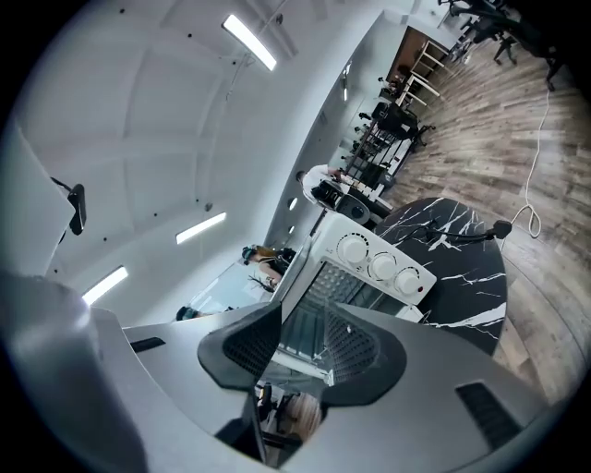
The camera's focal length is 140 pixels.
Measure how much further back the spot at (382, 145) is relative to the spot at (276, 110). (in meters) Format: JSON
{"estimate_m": 0.53}

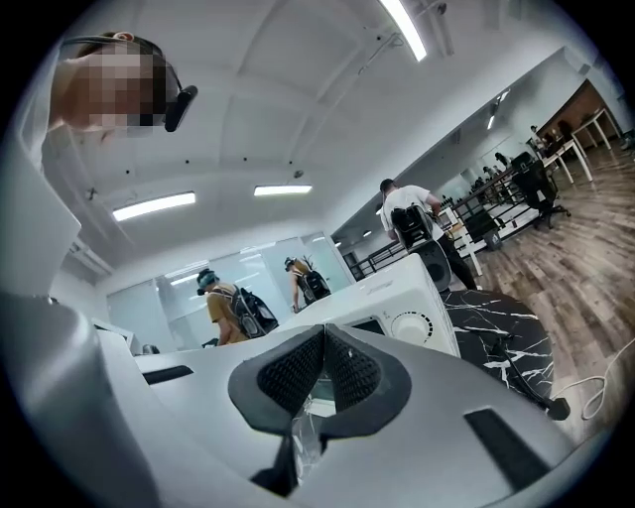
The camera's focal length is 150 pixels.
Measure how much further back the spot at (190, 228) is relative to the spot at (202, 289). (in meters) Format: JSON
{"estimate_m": 1.60}

